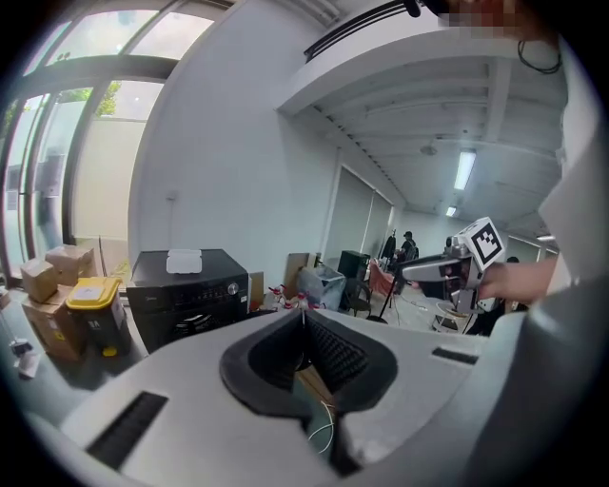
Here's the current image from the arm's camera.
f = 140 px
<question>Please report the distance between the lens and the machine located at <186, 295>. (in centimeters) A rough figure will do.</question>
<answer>51 cm or so.</answer>
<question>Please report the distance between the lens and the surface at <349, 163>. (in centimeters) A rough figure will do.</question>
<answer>233 cm or so.</answer>
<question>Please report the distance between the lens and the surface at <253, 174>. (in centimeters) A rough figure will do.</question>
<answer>136 cm or so.</answer>
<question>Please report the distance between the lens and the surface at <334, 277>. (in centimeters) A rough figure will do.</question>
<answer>197 cm or so.</answer>
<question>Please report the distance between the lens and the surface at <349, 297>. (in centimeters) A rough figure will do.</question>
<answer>219 cm or so.</answer>
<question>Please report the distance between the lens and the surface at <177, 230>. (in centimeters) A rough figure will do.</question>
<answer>102 cm or so.</answer>
